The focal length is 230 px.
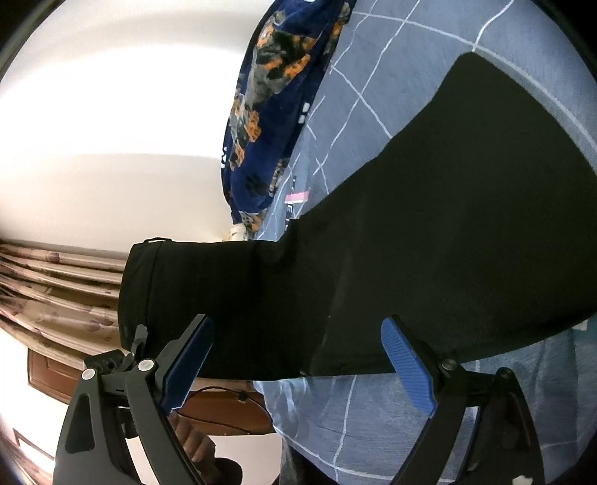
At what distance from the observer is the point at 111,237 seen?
95.4 cm

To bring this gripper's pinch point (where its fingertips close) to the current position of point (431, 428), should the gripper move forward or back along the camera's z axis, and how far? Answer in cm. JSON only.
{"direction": "back", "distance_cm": 8.7}

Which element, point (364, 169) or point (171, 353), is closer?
point (171, 353)

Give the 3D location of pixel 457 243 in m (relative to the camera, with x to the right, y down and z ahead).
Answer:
(0.093, -0.006, 0.110)

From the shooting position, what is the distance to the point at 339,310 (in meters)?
0.214

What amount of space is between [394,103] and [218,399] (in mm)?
1307

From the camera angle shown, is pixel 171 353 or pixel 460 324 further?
pixel 460 324

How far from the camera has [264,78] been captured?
1.151 feet

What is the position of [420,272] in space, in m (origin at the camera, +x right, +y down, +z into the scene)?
(0.082, 0.013, 0.136)

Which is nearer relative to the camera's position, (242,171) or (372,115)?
(372,115)

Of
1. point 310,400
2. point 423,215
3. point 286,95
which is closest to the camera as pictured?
point 423,215

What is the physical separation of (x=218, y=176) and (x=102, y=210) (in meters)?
0.635

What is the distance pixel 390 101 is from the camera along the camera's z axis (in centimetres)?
17.4

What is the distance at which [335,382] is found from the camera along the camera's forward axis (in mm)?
212

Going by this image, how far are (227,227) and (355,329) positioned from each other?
3.059 ft

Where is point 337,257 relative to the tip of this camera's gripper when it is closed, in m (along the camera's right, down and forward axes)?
(0.040, -0.033, 0.104)

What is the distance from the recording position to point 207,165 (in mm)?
714

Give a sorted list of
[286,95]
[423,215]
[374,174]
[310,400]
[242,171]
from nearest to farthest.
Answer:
[423,215] → [374,174] → [310,400] → [286,95] → [242,171]

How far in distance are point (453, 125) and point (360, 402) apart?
8.84 inches

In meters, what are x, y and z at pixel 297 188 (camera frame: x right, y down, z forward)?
(0.001, -0.119, 0.412)

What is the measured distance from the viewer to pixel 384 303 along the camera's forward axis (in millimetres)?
163

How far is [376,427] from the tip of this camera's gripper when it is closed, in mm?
116

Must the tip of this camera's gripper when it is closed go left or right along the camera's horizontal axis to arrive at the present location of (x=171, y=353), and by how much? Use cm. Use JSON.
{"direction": "left", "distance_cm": 5.1}

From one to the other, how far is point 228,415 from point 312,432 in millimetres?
1058

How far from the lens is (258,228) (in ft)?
2.351

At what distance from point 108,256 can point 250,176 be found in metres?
1.162

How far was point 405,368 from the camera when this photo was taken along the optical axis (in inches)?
3.14
